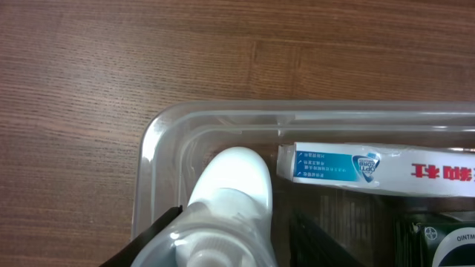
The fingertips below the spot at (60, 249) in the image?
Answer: no
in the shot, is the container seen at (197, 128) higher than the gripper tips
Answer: yes
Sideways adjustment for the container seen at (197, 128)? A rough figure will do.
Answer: left: 31 millimetres
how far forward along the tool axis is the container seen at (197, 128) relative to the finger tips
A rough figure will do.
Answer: 100 millimetres
